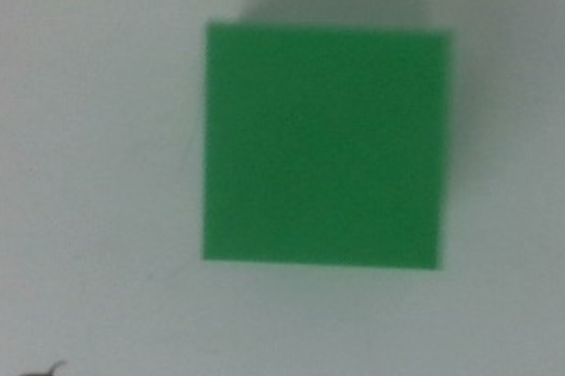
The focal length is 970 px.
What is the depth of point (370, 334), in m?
0.255
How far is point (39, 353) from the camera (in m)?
0.255
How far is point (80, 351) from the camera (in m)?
0.255
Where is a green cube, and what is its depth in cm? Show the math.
Location: (327, 95)
Edges: (207, 141), (445, 150)
Size in pixels = sqrt((445 - 207)^2 + (150 - 141)^2) = 238 px
Real size: about 4.8 cm
Depth = focal length * real size / size in pixels = 970 * 4.8 / 238 = 19.6 cm
